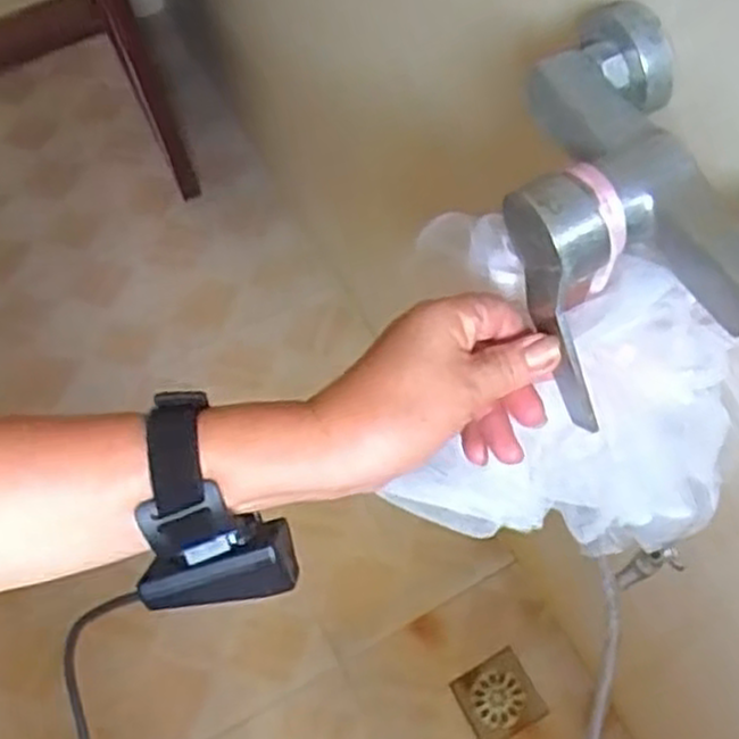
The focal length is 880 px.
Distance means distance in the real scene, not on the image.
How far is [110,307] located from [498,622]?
1003 mm

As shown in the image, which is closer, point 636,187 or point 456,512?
point 636,187

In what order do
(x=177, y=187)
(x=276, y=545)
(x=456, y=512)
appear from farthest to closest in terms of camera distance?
(x=177, y=187) → (x=456, y=512) → (x=276, y=545)

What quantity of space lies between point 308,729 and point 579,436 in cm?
95.5

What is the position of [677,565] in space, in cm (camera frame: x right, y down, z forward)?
(26.8, 17.1, 75.4)

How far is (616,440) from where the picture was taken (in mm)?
469

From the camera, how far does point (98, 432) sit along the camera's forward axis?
38.3 cm

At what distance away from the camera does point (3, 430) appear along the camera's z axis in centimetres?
38.0

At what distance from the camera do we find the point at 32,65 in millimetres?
2042

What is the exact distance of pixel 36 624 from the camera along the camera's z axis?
1372 millimetres

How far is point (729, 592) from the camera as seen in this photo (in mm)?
671

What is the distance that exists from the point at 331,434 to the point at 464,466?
0.118 metres

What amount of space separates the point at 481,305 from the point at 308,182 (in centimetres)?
131.3

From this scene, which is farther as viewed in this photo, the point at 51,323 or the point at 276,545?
the point at 51,323

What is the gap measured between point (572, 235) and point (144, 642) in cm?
113.2

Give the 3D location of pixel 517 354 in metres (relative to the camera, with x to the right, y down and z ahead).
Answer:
(0.072, -0.008, 0.421)

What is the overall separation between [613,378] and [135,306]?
4.819ft

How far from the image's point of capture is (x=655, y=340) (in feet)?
1.489

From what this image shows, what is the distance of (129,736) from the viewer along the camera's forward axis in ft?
4.193

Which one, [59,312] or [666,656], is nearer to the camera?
[666,656]

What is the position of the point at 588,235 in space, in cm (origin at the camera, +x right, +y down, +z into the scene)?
(10.3, -6.3, 40.1)

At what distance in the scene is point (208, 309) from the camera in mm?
1771

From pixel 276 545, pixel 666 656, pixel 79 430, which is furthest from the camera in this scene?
pixel 666 656
